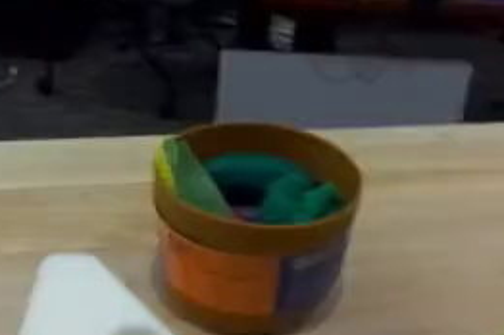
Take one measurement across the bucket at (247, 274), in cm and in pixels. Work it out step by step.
Physical size ≈ 11.9 cm
Opposite edges: (160, 230), (349, 230)
Size in pixels = 349 − 160 = 189 px
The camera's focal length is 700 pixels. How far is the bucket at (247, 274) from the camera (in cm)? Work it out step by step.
Depth = focal length × physical size ÷ size in pixels = 700 × 11.9 ÷ 189 = 44.1 cm
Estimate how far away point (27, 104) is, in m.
2.761
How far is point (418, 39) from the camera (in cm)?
169.6
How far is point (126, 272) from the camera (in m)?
0.517
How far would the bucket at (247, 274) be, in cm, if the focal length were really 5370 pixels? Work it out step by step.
Depth = focal length × physical size ÷ size in pixels = 5370 × 11.9 ÷ 189 = 338.1 cm
